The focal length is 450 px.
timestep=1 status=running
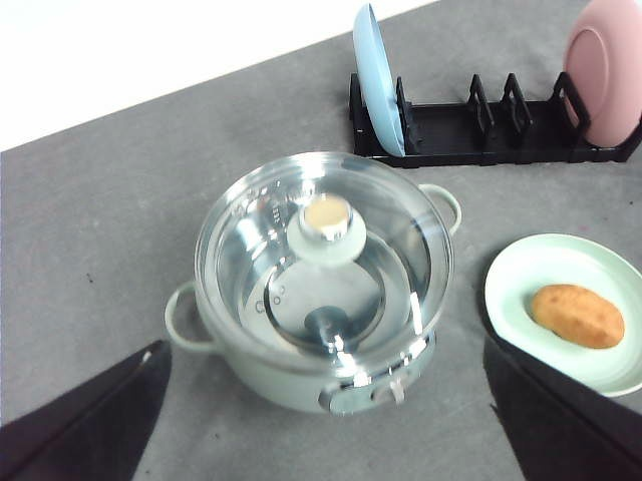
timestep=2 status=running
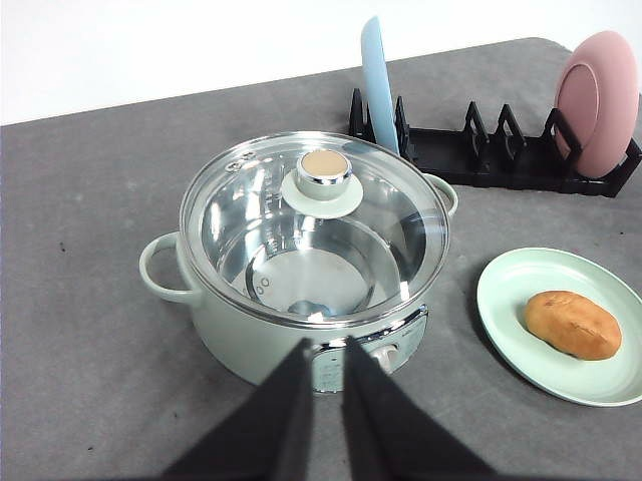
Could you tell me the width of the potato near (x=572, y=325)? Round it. 6 cm
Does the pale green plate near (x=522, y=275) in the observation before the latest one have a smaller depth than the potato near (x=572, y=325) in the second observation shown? no
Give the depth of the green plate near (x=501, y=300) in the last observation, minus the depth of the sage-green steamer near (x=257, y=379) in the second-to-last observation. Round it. 12 cm
